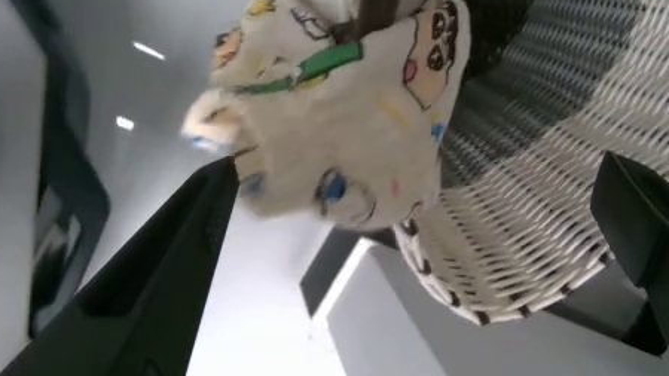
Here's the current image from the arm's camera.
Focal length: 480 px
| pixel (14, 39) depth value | 0.352 m |
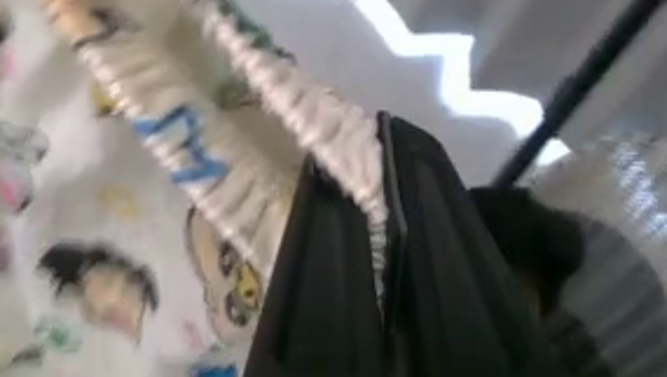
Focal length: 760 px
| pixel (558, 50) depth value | 1.206 m |
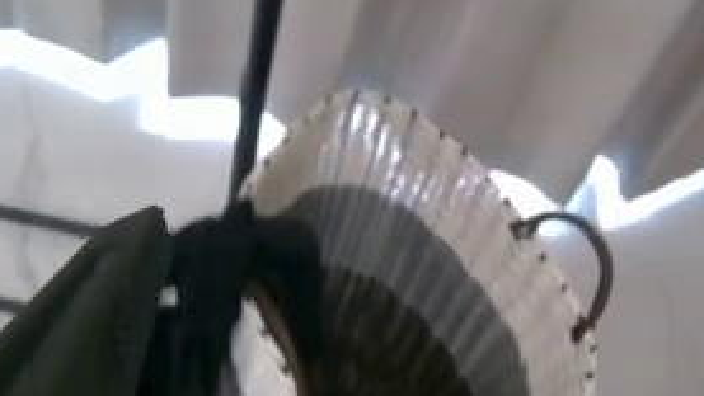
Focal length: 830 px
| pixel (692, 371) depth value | 1.354 m |
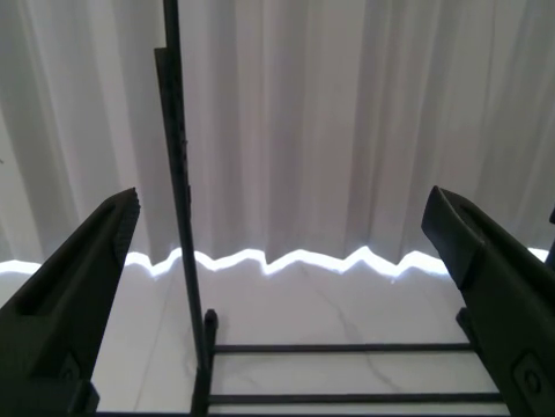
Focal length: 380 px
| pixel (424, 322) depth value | 1.076 m |
